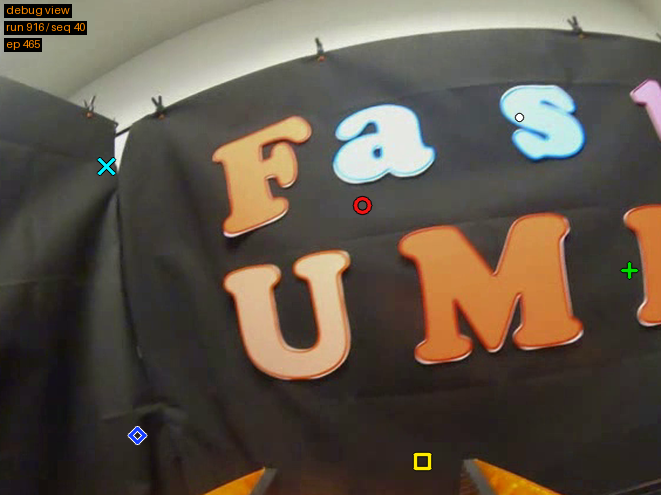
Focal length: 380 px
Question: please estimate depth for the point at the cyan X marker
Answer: ~960 millimetres.

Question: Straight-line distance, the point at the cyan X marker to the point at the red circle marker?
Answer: ~775 millimetres.

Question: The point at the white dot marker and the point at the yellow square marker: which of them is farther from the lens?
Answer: The point at the white dot marker.

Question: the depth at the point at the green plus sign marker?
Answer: ~651 millimetres.

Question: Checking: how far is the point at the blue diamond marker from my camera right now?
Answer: ~745 millimetres.

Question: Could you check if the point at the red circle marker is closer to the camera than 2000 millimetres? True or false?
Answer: True.

